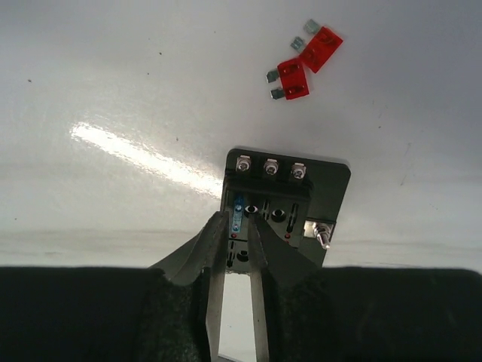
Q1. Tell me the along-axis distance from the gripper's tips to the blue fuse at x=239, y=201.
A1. Close to 1.2 centimetres.

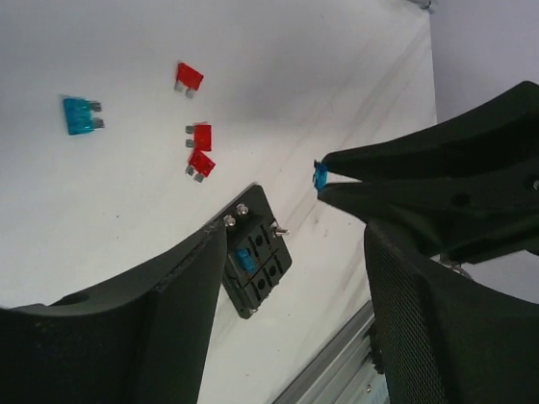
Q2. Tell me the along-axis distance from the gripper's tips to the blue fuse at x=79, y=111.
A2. Close to 7.4 centimetres.

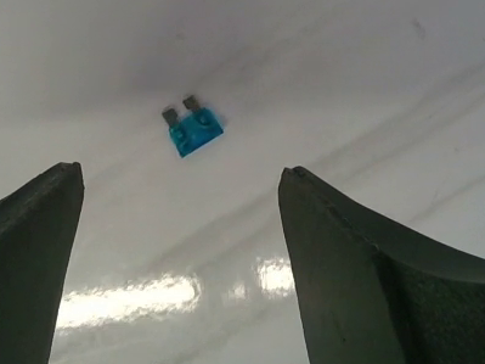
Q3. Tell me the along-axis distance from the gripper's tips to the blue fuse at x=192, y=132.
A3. Close to 3.1 centimetres.

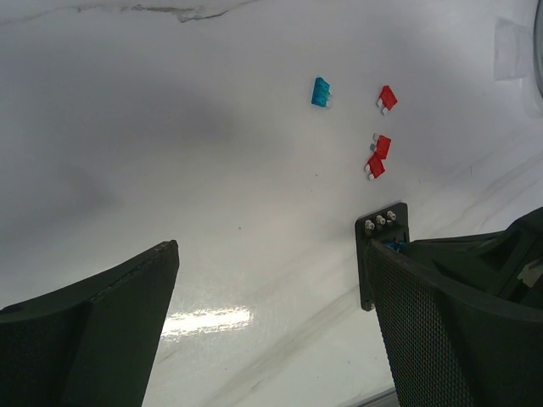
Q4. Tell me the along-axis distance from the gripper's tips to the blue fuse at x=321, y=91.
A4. Close to 13.4 centimetres.

